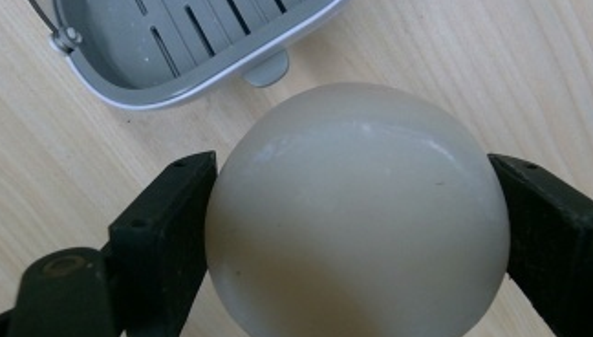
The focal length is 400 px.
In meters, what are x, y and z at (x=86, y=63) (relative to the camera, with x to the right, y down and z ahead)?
(-0.088, -0.045, 0.170)

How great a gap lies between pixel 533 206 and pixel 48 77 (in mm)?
219

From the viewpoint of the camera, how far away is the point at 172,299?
0.073 metres

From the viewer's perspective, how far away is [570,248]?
67mm

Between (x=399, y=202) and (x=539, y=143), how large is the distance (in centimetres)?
18.3

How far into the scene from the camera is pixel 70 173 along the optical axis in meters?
0.218

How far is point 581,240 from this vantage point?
6.5 cm

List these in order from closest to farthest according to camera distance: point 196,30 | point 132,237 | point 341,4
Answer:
point 132,237 → point 341,4 → point 196,30

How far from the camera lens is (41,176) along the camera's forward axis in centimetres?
21.9

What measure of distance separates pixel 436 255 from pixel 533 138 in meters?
0.175

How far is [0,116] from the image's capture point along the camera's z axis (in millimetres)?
209

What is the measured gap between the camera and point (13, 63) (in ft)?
0.658

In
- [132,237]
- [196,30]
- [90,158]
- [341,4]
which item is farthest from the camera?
[90,158]

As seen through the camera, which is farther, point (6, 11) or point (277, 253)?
point (6, 11)

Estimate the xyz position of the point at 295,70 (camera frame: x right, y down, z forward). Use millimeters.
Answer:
(0, -50, 202)

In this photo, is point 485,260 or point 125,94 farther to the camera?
point 125,94

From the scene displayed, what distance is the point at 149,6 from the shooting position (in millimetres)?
183

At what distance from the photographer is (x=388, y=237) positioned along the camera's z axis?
77mm

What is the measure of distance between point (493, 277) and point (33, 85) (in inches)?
8.72

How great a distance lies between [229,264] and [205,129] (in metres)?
0.138

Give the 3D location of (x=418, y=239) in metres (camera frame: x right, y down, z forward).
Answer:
(0.024, 0.014, 0.076)

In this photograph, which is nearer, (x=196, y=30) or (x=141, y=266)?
(x=141, y=266)

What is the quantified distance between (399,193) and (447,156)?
0.011 m
